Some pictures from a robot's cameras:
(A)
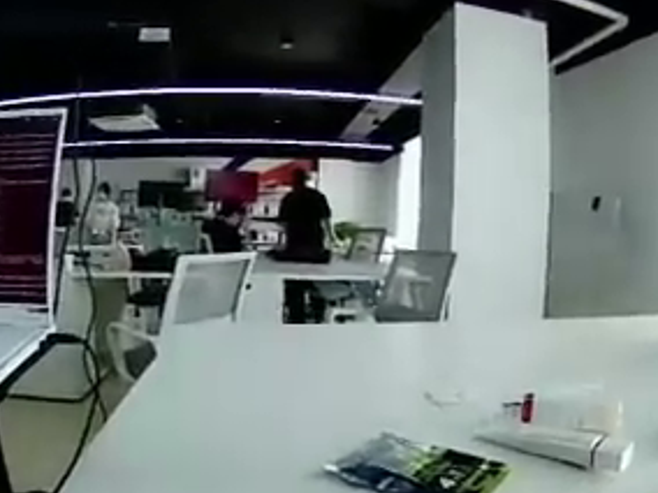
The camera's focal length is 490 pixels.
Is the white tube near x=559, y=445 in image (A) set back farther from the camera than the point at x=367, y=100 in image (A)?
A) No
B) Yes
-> A)
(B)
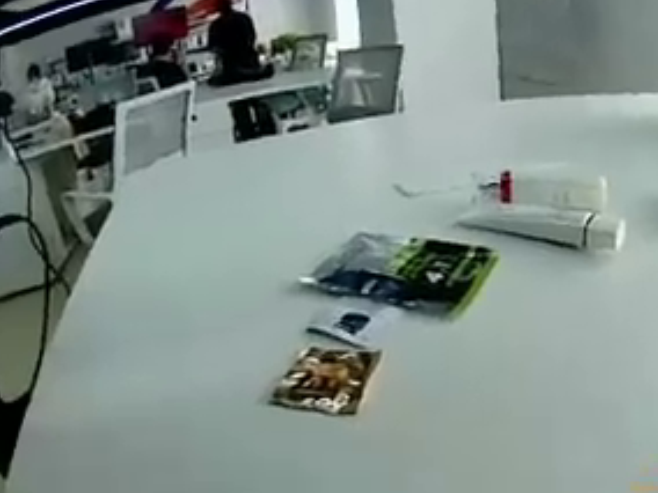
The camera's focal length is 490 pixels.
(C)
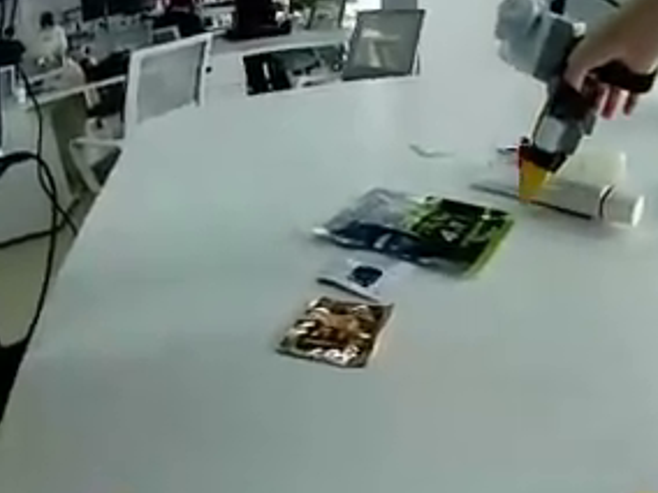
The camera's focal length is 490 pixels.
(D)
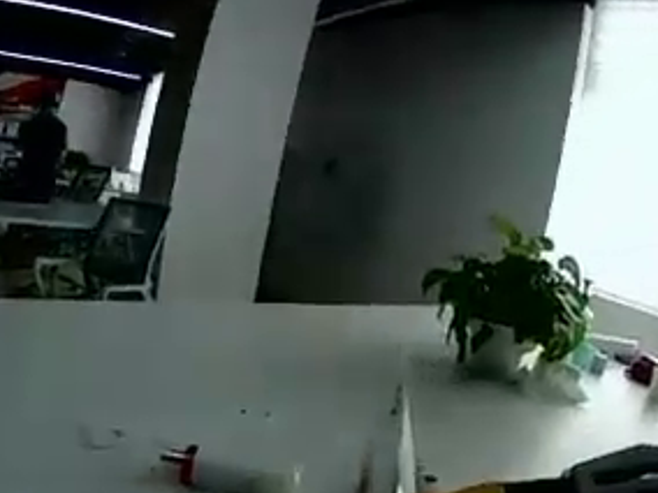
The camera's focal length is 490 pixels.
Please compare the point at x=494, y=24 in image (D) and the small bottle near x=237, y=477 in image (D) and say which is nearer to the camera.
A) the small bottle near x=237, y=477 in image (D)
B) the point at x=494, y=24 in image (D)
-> A)
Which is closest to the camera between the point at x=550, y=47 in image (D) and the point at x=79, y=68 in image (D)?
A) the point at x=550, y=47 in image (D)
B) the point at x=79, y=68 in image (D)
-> A)
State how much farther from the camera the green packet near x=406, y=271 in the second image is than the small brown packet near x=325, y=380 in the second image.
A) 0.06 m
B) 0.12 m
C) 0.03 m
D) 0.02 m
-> B)
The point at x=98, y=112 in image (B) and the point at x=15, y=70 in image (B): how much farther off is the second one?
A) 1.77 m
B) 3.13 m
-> A)
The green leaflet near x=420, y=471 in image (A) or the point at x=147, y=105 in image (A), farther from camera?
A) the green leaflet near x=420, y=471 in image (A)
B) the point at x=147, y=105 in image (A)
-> B)
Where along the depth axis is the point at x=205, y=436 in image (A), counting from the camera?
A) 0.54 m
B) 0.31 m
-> A)
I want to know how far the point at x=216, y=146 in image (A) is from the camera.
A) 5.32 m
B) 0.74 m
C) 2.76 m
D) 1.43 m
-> A)
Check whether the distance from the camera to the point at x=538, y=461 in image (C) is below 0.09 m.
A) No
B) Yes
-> A)
